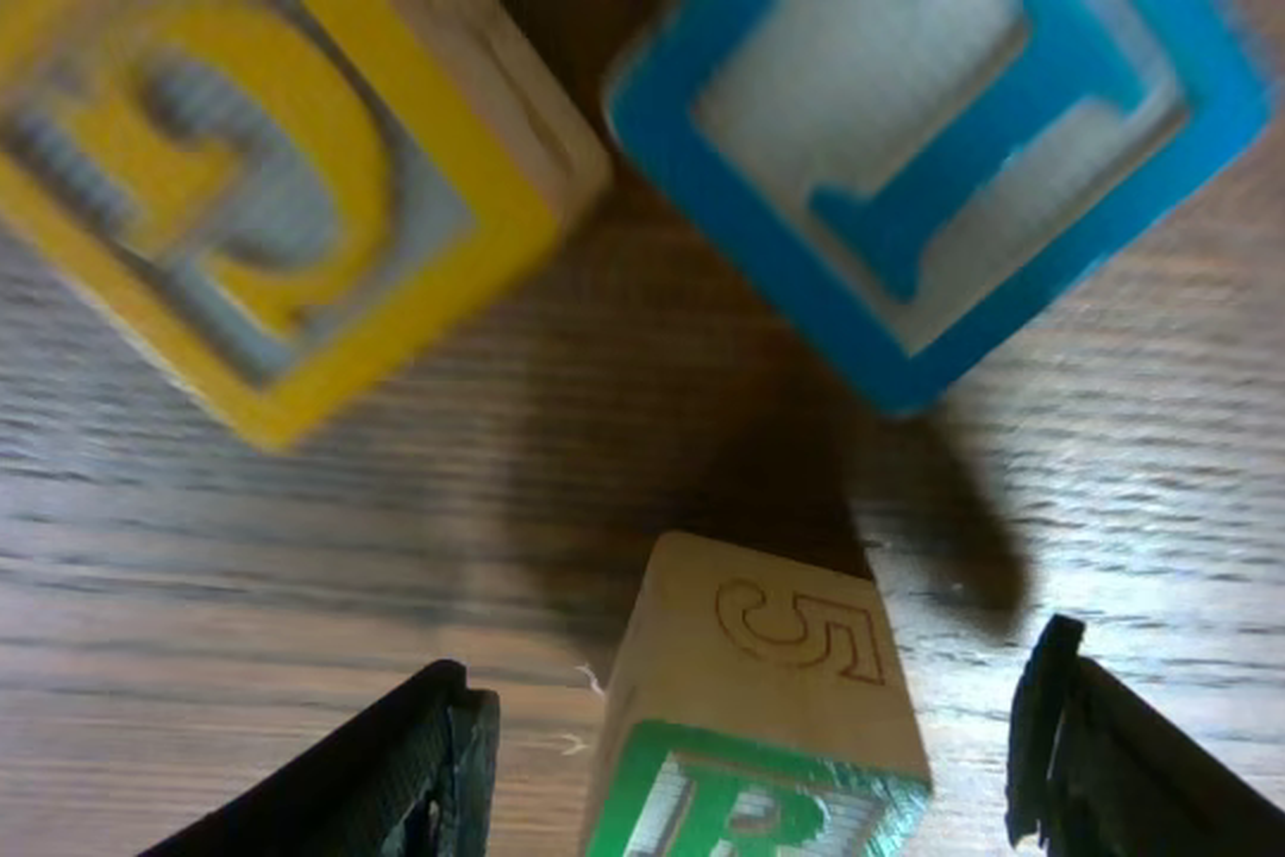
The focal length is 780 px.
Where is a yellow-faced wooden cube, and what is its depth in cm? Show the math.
Position in the image: (293, 170)
Edges: (10, 223), (569, 223)
Size in the image = 569 - 10 = 559 px
Physical size ≈ 3.8 cm
Distance = focal length · physical size / size in the image = 780 · 3.8 / 559 = 5.3 cm
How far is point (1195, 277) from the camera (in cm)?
8.5
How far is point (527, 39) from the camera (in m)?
0.074
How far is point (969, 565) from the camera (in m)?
0.102
